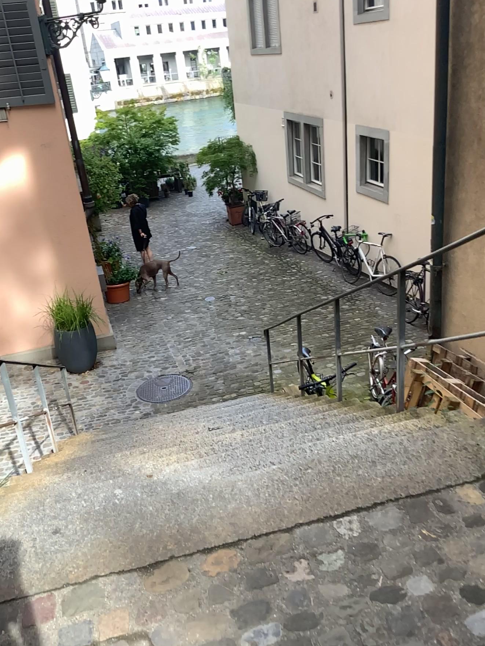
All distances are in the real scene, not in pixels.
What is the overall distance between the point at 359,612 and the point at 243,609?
0.33m

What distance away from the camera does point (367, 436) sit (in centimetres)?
261

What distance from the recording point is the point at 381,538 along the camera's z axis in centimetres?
190

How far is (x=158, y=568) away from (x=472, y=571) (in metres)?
0.96

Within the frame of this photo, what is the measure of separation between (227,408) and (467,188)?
256 centimetres

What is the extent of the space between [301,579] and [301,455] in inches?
25.4

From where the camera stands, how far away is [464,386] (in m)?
4.54

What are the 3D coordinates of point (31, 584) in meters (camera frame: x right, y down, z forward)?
(-0.66, 0.83, 1.87)

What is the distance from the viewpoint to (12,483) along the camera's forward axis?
10.3ft

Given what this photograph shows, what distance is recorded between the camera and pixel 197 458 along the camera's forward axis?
3.00 metres

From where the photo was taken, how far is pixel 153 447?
3740 millimetres

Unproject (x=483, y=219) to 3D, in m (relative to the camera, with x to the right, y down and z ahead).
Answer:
(1.78, -0.77, 4.29)

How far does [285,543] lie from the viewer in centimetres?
193

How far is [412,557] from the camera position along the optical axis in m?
1.82

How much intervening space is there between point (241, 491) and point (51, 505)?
0.77m

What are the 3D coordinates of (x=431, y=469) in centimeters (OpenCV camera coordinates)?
(69, 54, 216)

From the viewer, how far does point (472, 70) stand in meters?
4.23

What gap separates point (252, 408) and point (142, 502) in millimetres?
2202
